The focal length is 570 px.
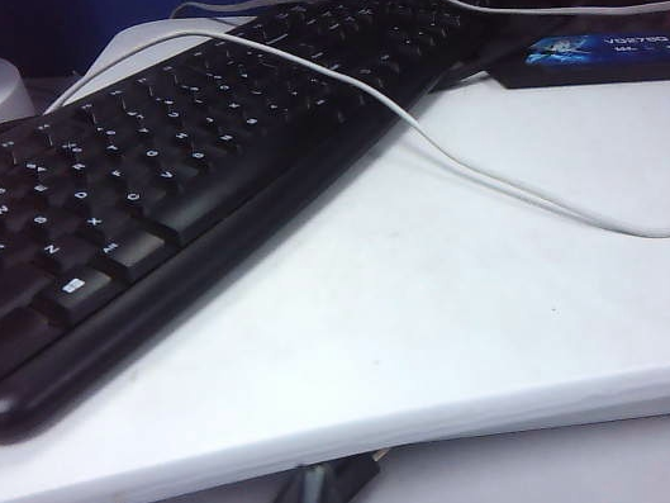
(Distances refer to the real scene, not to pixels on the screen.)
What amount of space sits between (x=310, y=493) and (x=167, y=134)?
0.210m

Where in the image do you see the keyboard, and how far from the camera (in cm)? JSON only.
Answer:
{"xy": [170, 176], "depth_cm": 23.9}

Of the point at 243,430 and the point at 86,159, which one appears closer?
the point at 243,430

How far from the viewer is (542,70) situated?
367 mm

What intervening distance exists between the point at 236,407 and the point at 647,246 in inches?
6.95

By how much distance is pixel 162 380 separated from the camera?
7.53 inches

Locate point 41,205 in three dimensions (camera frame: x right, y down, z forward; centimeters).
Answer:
(-11.3, -1.8, 22.9)

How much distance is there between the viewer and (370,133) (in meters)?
0.296

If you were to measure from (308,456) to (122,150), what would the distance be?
0.159 m

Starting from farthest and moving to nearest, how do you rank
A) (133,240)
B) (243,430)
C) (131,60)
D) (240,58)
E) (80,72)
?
(80,72) > (131,60) > (240,58) > (133,240) > (243,430)

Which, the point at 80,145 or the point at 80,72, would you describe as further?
the point at 80,72

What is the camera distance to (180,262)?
0.695ft

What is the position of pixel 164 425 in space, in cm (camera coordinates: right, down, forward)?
(-5.1, 5.2, 17.8)

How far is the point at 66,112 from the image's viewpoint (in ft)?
0.949

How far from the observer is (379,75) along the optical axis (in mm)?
324

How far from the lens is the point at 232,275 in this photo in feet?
0.758

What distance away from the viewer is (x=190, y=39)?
1.470 feet

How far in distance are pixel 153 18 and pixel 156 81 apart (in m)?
0.241
